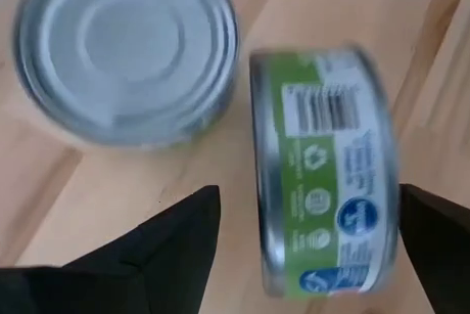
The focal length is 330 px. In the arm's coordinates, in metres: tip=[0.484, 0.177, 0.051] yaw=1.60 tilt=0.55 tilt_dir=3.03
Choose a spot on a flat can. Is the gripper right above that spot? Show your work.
Flat can: pixel (128, 49)
Spot straight below the gripper: (313, 198)
Gap right in the image ≈ -0.071 m
Gap up in the image ≈ 0.058 m
Image right, in the arm's axes = (cos(yaw), sin(yaw)) = (cos(1.60), sin(1.60)) = (-0.029, 1.000)
Image up, in the arm's axes = (-sin(yaw), cos(yaw)) = (-1.000, -0.029)
Move = gap right × image right + gap up × image up = -0.071 × (-0.029, 1.000) + 0.058 × (-1.000, -0.029) = (-0.056, -0.073) m
New position = tip + move = (0.484, 0.177) + (-0.056, -0.073) = (0.428, 0.104) m
Length of the move = √((-0.056)² + (-0.073)²) = 0.092 m
Lined up (within 0.02 m)? 0.092 ≥ 0.02, so no
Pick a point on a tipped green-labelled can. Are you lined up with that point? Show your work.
Tipped green-labelled can: pixel (323, 172)
Spot straight below the gripper: (313, 198)
Gap right in the image ≈ -0.004 m
Gap up in the image ≈ 0.005 m
Image right, in the arm's axes = (cos(yaw), sin(yaw)) = (cos(1.60), sin(1.60)) = (-0.029, 1.000)
Image up, in the arm's axes = (-sin(yaw), cos(yaw)) = (-1.000, -0.029)
Move = gap right × image right + gap up × image up = -0.004 × (-0.029, 1.000) + 0.005 × (-1.000, -0.029) = (-0.005, -0.004) m
New position = tip + move = (0.484, 0.177) + (-0.005, -0.004) = (0.479, 0.173) m
Length of the move = √((-0.005)² + (-0.004)²) = 0.006 m
Lined up (within 0.02 m)? 0.006 < 0.02, so yes
